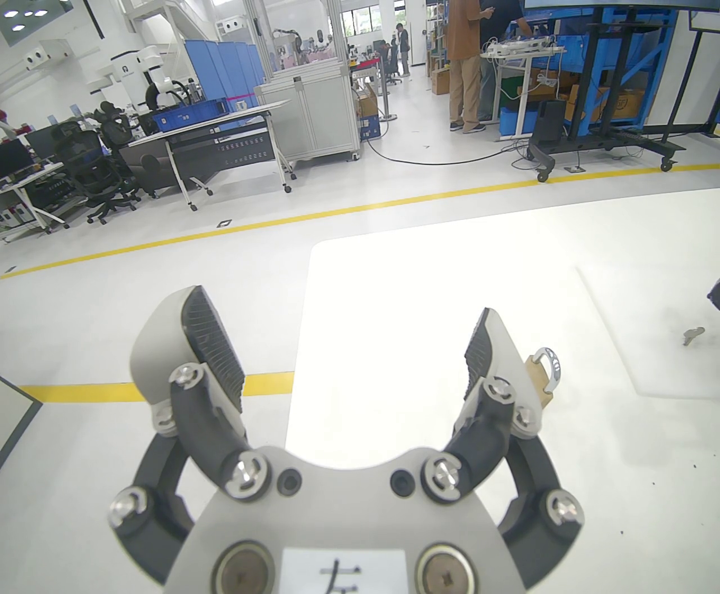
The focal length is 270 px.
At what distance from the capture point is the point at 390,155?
9.956 ft

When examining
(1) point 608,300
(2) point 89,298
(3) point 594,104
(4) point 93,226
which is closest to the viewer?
(1) point 608,300

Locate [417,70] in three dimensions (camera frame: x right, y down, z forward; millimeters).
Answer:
(1906, -6410, 7273)

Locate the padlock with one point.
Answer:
(539, 375)

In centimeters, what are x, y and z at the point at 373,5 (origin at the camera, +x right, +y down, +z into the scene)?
(52.0, -640.4, 546.5)

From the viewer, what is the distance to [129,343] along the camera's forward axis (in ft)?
5.03

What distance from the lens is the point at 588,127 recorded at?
2331 mm

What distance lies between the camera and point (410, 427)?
0.27 metres

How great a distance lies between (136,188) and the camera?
3.58 metres

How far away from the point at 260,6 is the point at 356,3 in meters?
5.00

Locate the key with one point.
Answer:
(692, 334)

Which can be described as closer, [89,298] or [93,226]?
[89,298]

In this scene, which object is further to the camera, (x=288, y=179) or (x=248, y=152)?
(x=288, y=179)

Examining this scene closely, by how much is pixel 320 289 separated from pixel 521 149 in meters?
3.07

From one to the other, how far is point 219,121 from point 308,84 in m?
1.04

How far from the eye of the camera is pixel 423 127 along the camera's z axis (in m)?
3.70

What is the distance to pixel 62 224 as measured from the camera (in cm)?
347.5

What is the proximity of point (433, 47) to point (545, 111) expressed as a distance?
6.42 m

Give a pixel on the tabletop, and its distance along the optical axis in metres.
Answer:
(422, 282), 0.406 metres

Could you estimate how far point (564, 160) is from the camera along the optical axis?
2.21m
